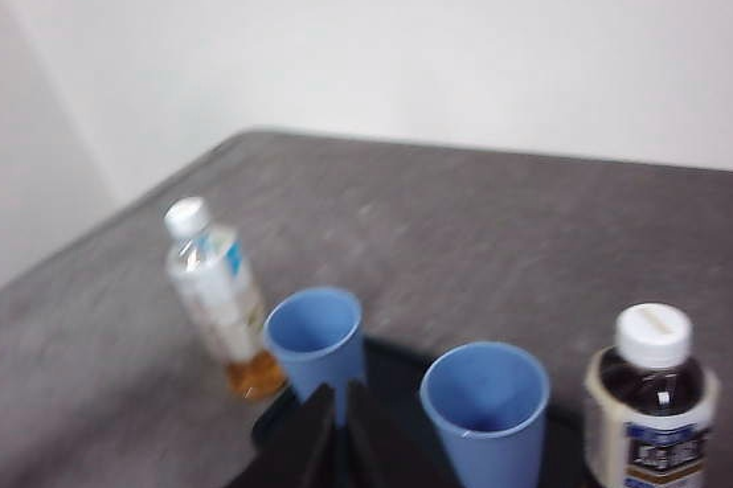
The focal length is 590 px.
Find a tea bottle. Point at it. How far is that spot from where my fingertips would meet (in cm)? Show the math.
Where the fingertips would meet: at (342, 401), depth ≈ 12.3 cm
Tea bottle: at (650, 431), depth ≈ 29.7 cm
Forward = object depth − fingertip depth = 29.7 − 12.3 = 17.4 cm
Right of the fingertips ≈ 15.4 cm
Down from the fingertips ≈ 5.6 cm
Distance = √(forward² + right² + down²) = √(17.4² + 15.4² + 5.6²) = 23.9 cm
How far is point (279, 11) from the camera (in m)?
0.961
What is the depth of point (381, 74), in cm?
92.6
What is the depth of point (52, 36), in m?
1.367
